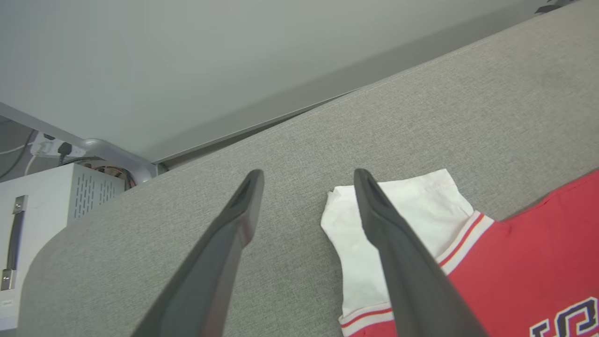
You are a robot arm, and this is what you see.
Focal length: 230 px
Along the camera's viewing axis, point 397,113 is 27.2 centimetres out.
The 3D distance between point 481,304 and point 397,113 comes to 20.3 centimetres.
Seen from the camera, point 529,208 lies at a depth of 21.0 centimetres.
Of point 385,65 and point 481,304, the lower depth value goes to point 481,304.
